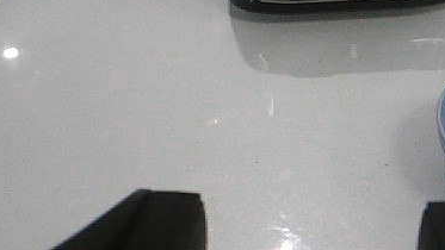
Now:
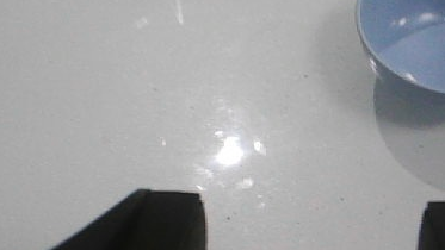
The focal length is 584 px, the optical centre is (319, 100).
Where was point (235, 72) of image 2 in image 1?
[322, 154]
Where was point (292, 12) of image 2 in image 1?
[376, 109]
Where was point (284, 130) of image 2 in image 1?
[362, 209]
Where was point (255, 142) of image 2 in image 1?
[336, 216]
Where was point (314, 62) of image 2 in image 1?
[393, 153]
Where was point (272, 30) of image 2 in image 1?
[357, 122]
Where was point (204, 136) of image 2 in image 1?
[291, 206]
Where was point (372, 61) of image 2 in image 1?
out of view
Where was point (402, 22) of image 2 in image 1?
out of view
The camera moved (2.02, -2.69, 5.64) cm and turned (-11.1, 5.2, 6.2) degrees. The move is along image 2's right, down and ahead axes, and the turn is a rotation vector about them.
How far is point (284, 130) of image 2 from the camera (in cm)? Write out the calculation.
Match in image 1: (362, 209)
Lens distortion: small
Corrected for the turn = (362, 209) rotated by (11.1, -5.2, -6.2) degrees = (314, 92)
Shift in y = 92 - 130 = -38 px
Pixels from centre = 92 - 100 = -8 px
Depth = (focal length × move down - pixels from centre × move ahead) / shift = (584 × (-2.69) - (-8) × 5.64) / (-38) = (-1570.96 - (-45.12)) / (-38) = -1525.84 / (-38) = 40.2 cm
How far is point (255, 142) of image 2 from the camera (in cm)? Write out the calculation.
Match in image 1: (336, 216)
Lens distortion: small
Corrected for the turn = (336, 216) rotated by (11.1, -5.2, -6.2) degrees = (289, 102)
Shift in y = 102 - 142 = -40 px
Pixels from centre = 102 - 100 = 2 px
Depth = (focal length × move down - pixels from centre × move ahead) / shift = (584 × (-2.69) - 2 × 5.64) / (-40) = (-1570.96 - 11.28) / (-40) = -1582.24 / (-40) = 39.6 cm
